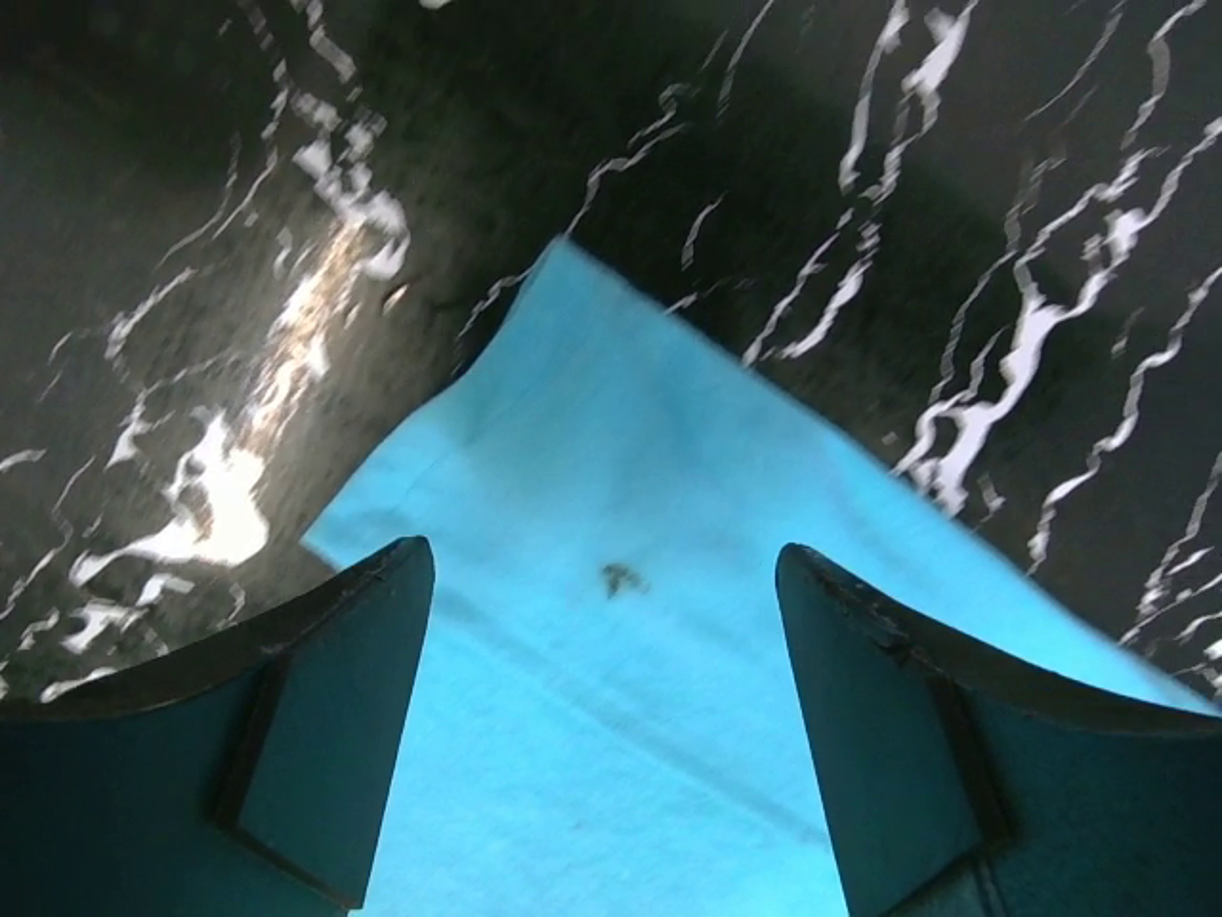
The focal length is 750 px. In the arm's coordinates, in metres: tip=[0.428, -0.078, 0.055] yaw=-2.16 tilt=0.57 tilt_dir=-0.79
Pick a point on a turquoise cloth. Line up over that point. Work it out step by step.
Turquoise cloth: at (608, 486)
Where the gripper would land: (585, 492)
Error right in the image: about 0.006 m
Error up in the image: about 0.002 m
Image right, in the arm's axes = (cos(yaw), sin(yaw)) = (cos(-2.16), sin(-2.16)) = (-0.556, -0.831)
Image up, in the arm's axes = (-sin(yaw), cos(yaw)) = (0.831, -0.556)
Move = error right * image right + error up * image up = 0.006 * (-0.556, -0.831) + 0.002 * (0.831, -0.556) = (-0.002, -0.006) m
New position = tip + move = (0.428, -0.078) + (-0.002, -0.006) = (0.426, -0.084) m
Length of the move = sqrt((-0.002)^2 + (-0.006)^2) = 0.006 m
Lined up already (within 0.02 m)? 0.006 < 0.02, so yes
